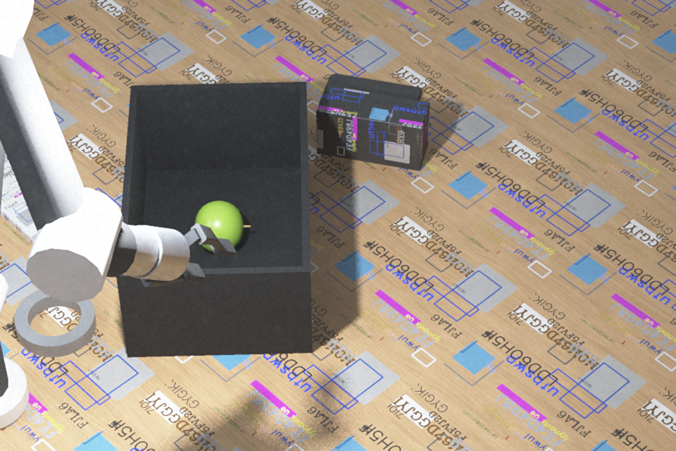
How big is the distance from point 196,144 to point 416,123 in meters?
0.34

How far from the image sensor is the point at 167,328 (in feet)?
8.32

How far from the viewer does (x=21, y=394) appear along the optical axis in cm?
249.2

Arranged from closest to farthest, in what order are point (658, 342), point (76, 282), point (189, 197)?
point (76, 282) < point (658, 342) < point (189, 197)

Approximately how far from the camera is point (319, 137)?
2831mm

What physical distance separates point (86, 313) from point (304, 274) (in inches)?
13.69

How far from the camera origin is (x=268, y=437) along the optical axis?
248.1 centimetres

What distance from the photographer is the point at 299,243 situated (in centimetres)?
272.4

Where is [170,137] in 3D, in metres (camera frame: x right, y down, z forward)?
(-0.253, -0.133, 2.782)

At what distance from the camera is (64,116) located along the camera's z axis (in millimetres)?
2921

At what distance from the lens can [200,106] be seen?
107.75 inches

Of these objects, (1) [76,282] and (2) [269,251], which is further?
(2) [269,251]

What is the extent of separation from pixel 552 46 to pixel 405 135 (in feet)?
1.27

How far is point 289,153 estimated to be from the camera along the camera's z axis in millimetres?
2812

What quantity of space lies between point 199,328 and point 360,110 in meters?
0.46

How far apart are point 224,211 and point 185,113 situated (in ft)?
0.59

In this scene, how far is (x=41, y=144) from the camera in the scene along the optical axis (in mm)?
1977

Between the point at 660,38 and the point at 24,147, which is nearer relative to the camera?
the point at 24,147

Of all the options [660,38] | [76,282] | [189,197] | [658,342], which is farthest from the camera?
[660,38]

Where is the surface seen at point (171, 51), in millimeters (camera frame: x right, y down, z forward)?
(-275, -287, 3029)

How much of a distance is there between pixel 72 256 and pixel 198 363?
2.142 ft

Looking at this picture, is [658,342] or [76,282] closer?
[76,282]

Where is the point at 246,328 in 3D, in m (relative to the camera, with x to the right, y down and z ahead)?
(-0.126, 0.143, 2.540)
